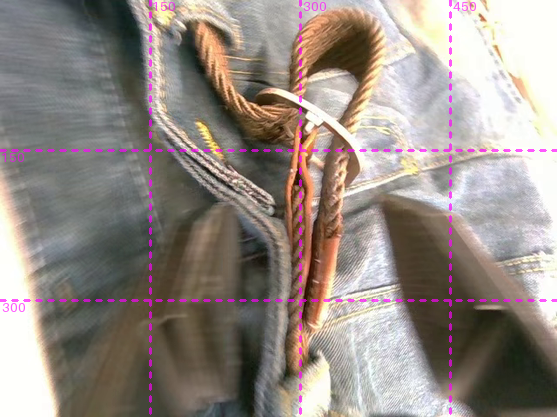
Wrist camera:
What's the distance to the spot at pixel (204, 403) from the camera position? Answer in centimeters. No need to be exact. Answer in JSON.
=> {"answer_cm": 7}
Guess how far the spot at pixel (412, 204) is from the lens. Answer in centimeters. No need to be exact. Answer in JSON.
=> {"answer_cm": 8}
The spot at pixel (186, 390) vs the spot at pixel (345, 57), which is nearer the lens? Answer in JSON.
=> {"answer": "spot at pixel (186, 390)"}
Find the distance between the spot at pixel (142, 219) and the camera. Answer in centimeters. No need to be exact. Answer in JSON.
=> {"answer_cm": 11}
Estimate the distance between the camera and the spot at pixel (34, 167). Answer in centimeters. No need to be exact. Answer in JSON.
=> {"answer_cm": 11}
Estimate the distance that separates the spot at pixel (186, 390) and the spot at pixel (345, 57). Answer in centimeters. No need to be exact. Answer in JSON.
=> {"answer_cm": 12}
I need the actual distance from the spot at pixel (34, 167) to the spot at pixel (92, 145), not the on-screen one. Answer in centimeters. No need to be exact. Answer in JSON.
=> {"answer_cm": 2}
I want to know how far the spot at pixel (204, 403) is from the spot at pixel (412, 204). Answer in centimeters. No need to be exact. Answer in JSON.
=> {"answer_cm": 7}
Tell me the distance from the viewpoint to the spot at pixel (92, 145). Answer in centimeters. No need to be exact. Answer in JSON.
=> {"answer_cm": 12}
